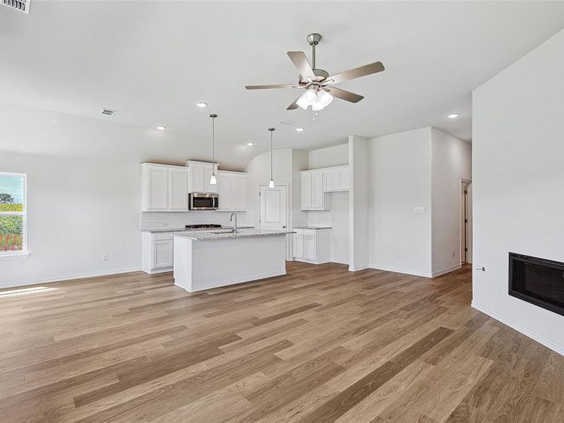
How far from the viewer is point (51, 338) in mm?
3131

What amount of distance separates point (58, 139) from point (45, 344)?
3.94 meters

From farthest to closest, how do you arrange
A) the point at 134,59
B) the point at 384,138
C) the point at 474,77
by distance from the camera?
the point at 384,138, the point at 474,77, the point at 134,59

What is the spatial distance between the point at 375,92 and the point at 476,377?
341cm

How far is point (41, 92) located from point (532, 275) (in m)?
6.25

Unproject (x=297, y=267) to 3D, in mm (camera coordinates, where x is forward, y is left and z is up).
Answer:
(7092, -359, -1294)

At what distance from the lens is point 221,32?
2756 mm

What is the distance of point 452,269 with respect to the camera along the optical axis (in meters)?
6.54

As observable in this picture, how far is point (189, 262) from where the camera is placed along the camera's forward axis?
16.4 ft

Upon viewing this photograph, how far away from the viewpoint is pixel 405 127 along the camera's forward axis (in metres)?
5.94

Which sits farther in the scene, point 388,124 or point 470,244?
point 470,244

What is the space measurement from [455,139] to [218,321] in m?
6.17

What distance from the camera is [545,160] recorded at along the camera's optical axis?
3064mm

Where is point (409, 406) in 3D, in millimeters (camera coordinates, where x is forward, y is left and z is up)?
(2107, -866, -1324)

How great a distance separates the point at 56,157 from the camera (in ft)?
19.0

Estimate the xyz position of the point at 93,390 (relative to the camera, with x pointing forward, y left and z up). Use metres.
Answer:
(2.24, 1.41, -1.33)

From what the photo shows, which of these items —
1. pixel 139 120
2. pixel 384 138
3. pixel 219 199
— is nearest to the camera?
pixel 139 120

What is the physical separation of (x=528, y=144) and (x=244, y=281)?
4.47m

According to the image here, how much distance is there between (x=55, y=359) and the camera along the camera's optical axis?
2.71 meters

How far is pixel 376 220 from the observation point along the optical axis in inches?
268

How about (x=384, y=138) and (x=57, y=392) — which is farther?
(x=384, y=138)

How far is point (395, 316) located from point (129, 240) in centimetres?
558

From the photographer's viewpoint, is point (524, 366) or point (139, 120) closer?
point (524, 366)
